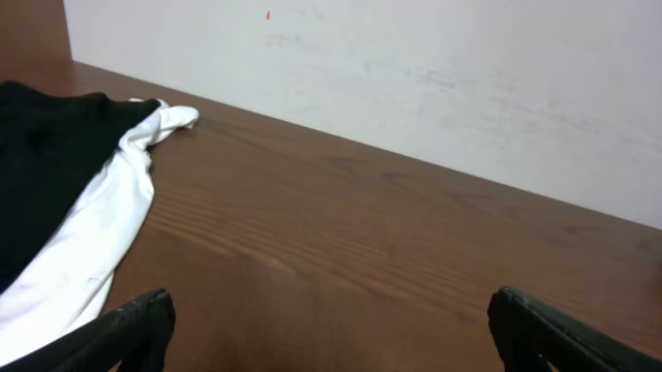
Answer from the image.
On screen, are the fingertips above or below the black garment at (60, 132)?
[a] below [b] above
[a] below
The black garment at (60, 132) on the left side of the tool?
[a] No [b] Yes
[b] Yes
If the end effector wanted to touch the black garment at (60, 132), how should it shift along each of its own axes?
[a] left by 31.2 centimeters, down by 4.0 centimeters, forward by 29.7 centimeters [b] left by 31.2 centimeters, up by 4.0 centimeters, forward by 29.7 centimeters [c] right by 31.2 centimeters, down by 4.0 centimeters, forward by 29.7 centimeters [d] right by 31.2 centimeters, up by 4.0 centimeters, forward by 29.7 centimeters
[a] left by 31.2 centimeters, down by 4.0 centimeters, forward by 29.7 centimeters
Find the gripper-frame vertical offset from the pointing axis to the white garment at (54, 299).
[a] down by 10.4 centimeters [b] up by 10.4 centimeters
[a] down by 10.4 centimeters
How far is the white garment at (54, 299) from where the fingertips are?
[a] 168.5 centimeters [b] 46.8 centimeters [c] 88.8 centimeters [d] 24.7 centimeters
[d] 24.7 centimeters
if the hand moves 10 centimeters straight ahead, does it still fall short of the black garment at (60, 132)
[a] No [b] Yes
[b] Yes
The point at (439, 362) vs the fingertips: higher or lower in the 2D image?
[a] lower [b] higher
[a] lower
